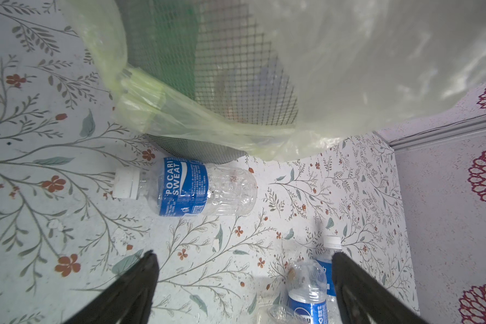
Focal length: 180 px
- Gripper needs to go left or right to reach the Pocari Sweat bottle at (331, 241)? Answer in JSON.
- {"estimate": "right"}
- Need depth of the Pocari Sweat bottle at (331, 241) from the camera. (Unit: millimeters) Roughly is fine. Answer in JSON.
- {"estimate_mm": 335}
